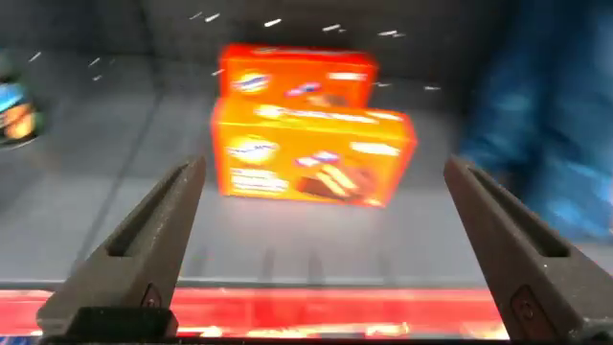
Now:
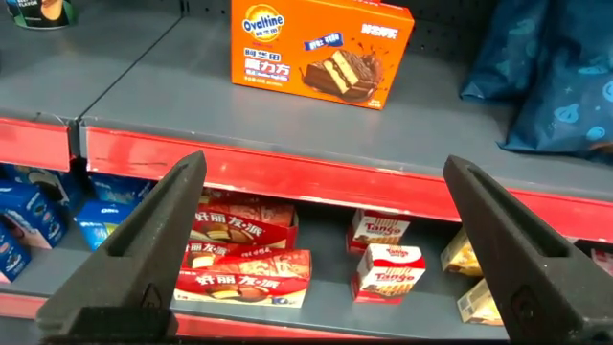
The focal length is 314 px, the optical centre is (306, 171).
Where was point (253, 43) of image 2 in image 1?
[240, 164]
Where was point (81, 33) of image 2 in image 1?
[54, 148]
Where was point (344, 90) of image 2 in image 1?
[342, 195]
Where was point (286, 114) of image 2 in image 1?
[284, 235]
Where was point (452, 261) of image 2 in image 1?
hidden
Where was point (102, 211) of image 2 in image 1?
hidden
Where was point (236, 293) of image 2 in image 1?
out of view
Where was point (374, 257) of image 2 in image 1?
hidden
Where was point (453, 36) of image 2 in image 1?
[441, 88]
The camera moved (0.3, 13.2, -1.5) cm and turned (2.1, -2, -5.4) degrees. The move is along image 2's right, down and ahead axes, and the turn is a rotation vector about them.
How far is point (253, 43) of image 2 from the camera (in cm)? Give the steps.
Match in image 1: (240, 164)
Lens distortion: small
Without the rotation = (240, 164) rotated by (-2.1, 2, 5.4) degrees = (252, 170)
Shift in y = 170 − 43 = 127 px
Pixels from centre = 170 − 171 = -1 px
Depth = (focal length × move down − pixels from centre × move ahead) ÷ shift = (314 × 13.2 − (-1) × (-1.5)) ÷ 127 = (4144.8 − 1.5) ÷ 127 = 4143.3 ÷ 127 = 32.6 cm
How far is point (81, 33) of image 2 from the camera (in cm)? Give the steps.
Match in image 1: (54, 148)
Lens distortion: small
Without the rotation = (54, 148) rotated by (-2.1, 2, 5.4) degrees = (75, 138)
Shift in y = 138 − 33 = 105 px
Pixels from centre = 138 − 171 = -33 px
Depth = (focal length × move down − pixels from centre × move ahead) ÷ shift = (314 × 13.2 − (-33) × (-1.5)) ÷ 105 = (4144.8 − 49.5) ÷ 105 = 4095.3 ÷ 105 = 39.0 cm
